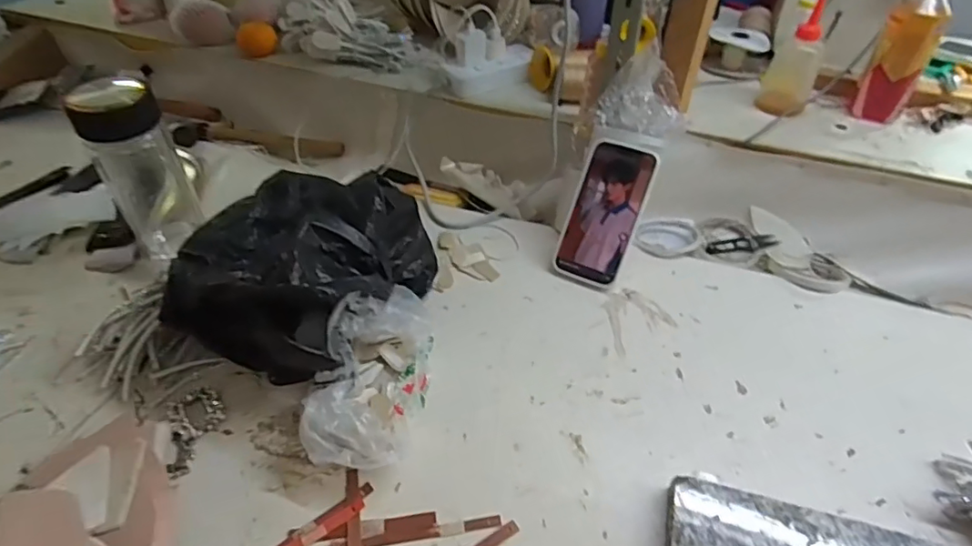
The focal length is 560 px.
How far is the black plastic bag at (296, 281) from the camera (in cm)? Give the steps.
Edge pixels: (206, 347), (403, 191)
True size parallel to the image plane ≈ 26.9 cm
Apparent size = √((403 − 206)² + (347 − 191)²) = 251 px
Depth = focal length × true size ÷ apparent size = 560 × 26.9 ÷ 251 = 60.0 cm
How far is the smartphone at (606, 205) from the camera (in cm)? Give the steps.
Edge pixels: (630, 145), (580, 281)
True size parallel to the image plane ≈ 17.2 cm
Apparent size = √((630 − 580)² + (281 − 145)²) = 145 px
Depth = focal length × true size ÷ apparent size = 560 × 17.2 ÷ 145 = 66.4 cm
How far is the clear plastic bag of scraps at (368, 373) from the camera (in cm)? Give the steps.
Edge pixels: (400, 285), (339, 466)
True size parallel to the image plane ≈ 17.7 cm
Apparent size = √((400 − 339)² + (466 − 285)²) = 191 px
Depth = focal length × true size ÷ apparent size = 560 × 17.7 ÷ 191 = 51.9 cm
